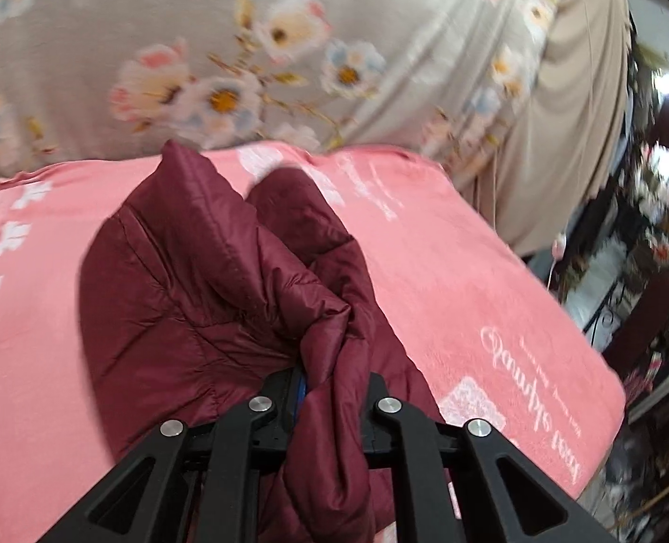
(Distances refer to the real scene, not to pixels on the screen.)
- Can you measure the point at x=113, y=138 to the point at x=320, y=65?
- 19.6 inches
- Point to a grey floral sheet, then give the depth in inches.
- x=183, y=59, 15.7 inches
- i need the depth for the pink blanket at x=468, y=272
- 20.1 inches
